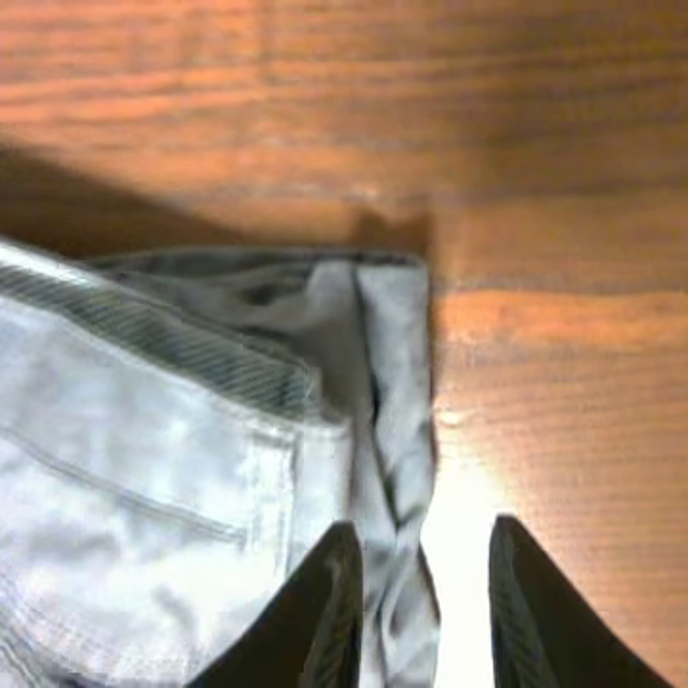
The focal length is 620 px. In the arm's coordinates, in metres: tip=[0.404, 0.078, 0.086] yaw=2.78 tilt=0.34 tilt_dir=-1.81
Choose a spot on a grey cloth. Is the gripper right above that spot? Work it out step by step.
Grey cloth: at (109, 427)
Where the gripper would land: (435, 425)
Error right in the image ≈ -0.101 m
Error up in the image ≈ -0.002 m
Image right, in the arm's axes = (cos(yaw), sin(yaw)) = (cos(2.78), sin(2.78)) = (-0.935, 0.354)
Image up, in the arm's axes = (-sin(yaw), cos(yaw)) = (-0.354, -0.935)
Move = error right × image right + error up × image up = -0.101 × (-0.935, 0.354) + (-0.002) × (-0.354, -0.935) = (0.095, -0.034) m
Target = tip + move = (0.404, 0.078) + (0.095, -0.034) = (0.499, 0.044) m
Length of the move = √(0.095² + (-0.034)²) = 0.101 m
Lined up (within 0.02 m)? 0.101 ≥ 0.02, so no
